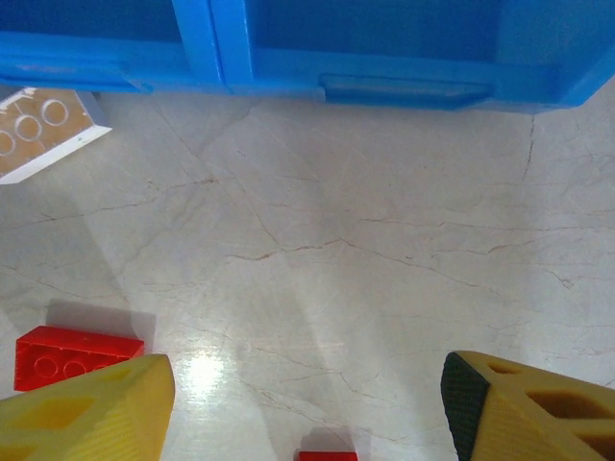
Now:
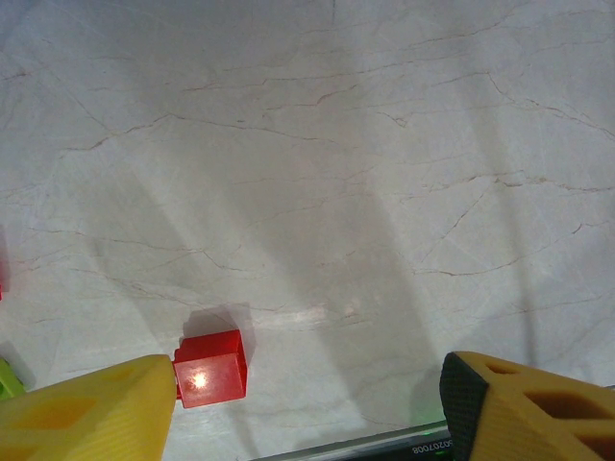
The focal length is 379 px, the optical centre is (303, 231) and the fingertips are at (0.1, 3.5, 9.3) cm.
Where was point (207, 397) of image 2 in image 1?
out of view
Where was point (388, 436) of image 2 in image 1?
out of view
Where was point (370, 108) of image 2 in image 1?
[539, 265]
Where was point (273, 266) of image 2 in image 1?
[405, 399]
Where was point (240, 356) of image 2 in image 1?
out of view
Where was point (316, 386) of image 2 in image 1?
out of view
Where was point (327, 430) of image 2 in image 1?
out of view
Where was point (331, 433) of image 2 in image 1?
out of view
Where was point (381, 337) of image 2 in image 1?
out of view
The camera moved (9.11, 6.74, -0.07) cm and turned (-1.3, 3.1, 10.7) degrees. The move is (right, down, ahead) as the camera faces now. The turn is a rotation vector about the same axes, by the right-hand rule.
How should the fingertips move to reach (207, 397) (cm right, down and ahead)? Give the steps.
In image 1: out of view, so can't triangulate
Estimated depth: about 23.0 cm
Right of the camera = (x - centre x) * depth / focal length = (207 - 303) * 23.0 / 379 = -5.8 cm
Down from the camera = (y - centre y) * depth / focal length = (397 - 231) * 23.0 / 379 = 10.1 cm
Offset = (right, down, depth) - fingertips = (-5.8, 10.1, 23.0) - (0.1, 3.5, 9.3) = (-5.9, 6.6, 13.7) cm
Is that point where the fingertips would close? no
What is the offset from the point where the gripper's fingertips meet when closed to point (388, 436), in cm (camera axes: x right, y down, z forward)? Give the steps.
In image 1: out of view, so can't triangulate
Estimated depth: about 28.5 cm
Right of the camera: about 6.5 cm
Down from the camera: about 15.6 cm
Offset = (right, down, depth) - fingertips = (6.5, 15.6, 28.5) - (0.1, 3.5, 9.3) = (6.4, 12.1, 19.2) cm
Is that point where the fingertips would close? no
